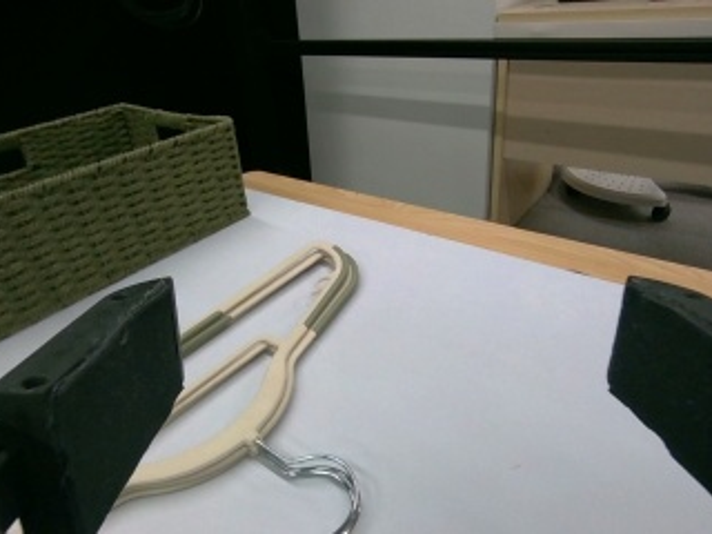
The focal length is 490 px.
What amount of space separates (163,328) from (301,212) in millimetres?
521

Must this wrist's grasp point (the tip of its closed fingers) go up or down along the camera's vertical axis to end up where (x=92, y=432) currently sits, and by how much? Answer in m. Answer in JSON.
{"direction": "down", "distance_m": 0.017}

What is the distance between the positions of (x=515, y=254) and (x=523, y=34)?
1014 millimetres

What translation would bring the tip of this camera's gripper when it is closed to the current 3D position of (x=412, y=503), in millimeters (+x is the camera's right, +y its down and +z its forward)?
(23, 122, 150)

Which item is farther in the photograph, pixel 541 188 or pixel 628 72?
pixel 541 188

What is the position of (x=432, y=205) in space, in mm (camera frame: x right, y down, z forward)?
(274, -220, 1739)

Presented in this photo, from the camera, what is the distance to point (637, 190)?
1.713m

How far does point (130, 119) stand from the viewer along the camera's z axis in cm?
68.0

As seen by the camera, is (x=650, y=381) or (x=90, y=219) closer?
(x=650, y=381)

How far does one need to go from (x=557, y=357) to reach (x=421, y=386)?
101 mm

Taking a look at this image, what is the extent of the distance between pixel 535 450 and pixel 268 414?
0.546ft

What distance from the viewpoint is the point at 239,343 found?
0.393 meters

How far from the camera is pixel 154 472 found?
0.284 m

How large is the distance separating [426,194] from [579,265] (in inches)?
50.37

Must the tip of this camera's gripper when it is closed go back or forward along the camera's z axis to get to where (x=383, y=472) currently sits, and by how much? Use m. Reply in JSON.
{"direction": "forward", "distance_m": 0.168}

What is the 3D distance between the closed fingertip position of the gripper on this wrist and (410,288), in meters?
0.330

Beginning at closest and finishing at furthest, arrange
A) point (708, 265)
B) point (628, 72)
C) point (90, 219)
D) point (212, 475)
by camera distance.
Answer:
point (212, 475), point (90, 219), point (628, 72), point (708, 265)

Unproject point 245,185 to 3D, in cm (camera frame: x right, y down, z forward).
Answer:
(-16.4, -12.1, 71.8)

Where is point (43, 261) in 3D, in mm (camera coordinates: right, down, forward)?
(-282, -5, 431)

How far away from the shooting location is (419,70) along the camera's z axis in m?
1.522

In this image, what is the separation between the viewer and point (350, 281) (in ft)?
1.466

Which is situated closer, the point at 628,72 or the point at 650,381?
the point at 650,381

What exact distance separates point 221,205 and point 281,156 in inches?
44.29

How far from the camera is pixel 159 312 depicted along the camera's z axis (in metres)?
0.086

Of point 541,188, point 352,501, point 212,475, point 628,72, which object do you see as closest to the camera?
point 352,501

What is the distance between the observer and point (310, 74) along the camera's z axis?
1776 mm

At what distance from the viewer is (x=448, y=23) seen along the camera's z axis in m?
1.361
